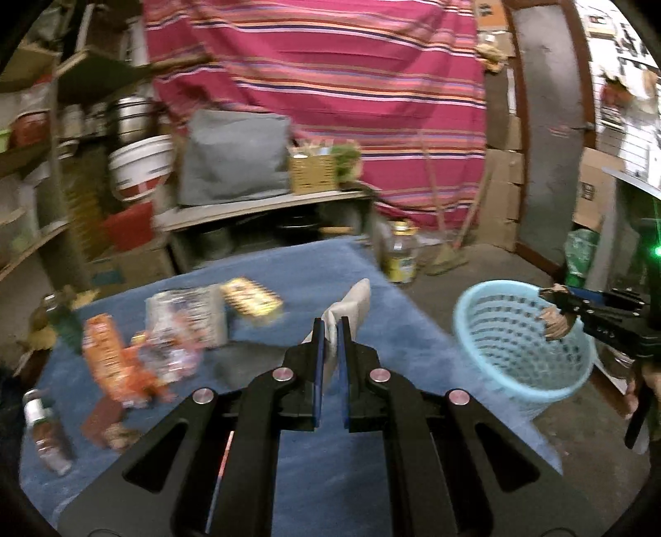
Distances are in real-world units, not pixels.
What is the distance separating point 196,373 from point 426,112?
156.4 centimetres

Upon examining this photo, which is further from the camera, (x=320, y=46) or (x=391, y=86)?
(x=391, y=86)

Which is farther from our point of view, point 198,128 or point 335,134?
point 335,134

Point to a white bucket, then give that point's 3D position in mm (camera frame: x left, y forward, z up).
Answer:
(141, 165), at (754, 753, 388)

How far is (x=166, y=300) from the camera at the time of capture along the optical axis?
0.324 meters

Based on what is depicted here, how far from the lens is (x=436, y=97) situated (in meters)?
1.176

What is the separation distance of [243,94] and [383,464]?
51.40 inches

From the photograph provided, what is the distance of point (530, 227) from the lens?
52.07 inches

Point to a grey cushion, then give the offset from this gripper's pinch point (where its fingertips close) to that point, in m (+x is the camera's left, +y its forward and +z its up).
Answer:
(236,157), offset (0.333, 0.671, 0.407)

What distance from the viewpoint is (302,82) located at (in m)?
0.967

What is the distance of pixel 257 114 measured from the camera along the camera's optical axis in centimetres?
77.7

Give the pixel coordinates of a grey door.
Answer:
(550, 124)

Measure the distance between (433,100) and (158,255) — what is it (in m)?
1.557

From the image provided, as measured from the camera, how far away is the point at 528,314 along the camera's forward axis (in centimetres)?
37.4

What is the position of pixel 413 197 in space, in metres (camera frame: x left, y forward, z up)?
(-0.480, 1.398, 0.382)

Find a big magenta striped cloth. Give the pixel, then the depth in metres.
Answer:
[331, 83], 1.003 metres

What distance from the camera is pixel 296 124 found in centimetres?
106.9

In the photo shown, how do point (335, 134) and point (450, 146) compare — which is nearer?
point (335, 134)

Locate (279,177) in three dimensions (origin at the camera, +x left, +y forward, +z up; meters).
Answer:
(0.184, 0.862, 0.307)

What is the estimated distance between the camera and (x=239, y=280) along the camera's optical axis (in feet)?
1.439

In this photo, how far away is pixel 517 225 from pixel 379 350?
1692 mm

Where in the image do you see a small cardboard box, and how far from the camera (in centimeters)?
[312, 169], 85.1 centimeters
